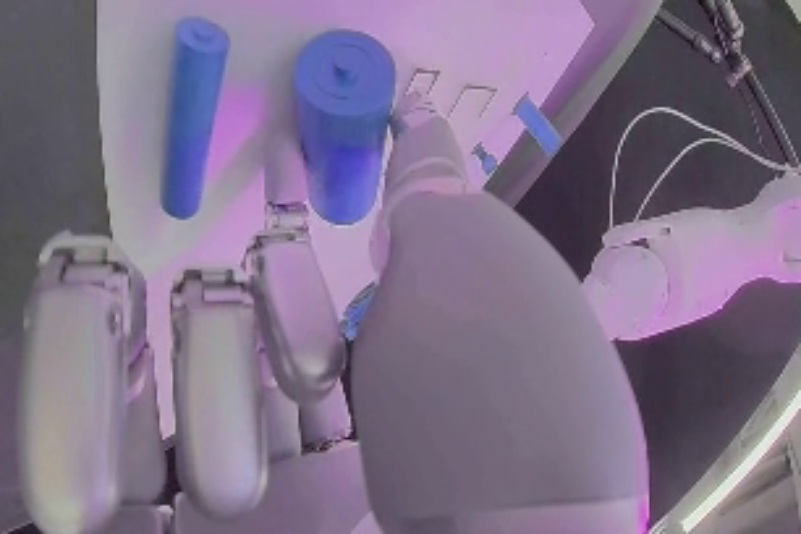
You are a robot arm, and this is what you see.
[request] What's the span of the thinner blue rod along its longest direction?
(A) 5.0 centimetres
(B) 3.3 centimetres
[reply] (A)
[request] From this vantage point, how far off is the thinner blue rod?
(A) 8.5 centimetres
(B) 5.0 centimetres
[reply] (A)
